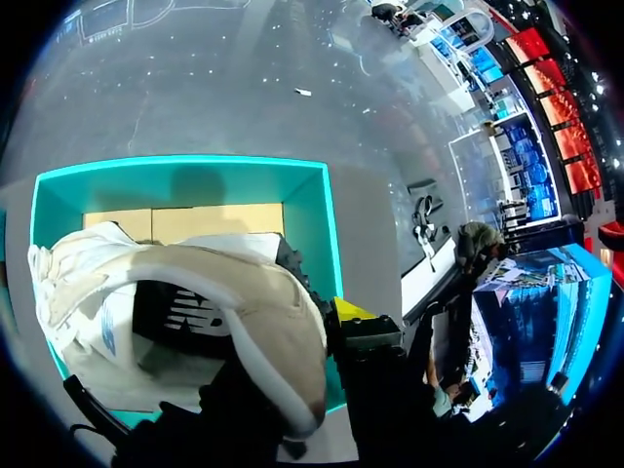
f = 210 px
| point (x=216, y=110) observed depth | 106 cm |
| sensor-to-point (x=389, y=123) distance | 186 cm |
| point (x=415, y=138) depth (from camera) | 208 cm |
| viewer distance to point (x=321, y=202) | 23 cm |
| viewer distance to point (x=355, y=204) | 42 cm |
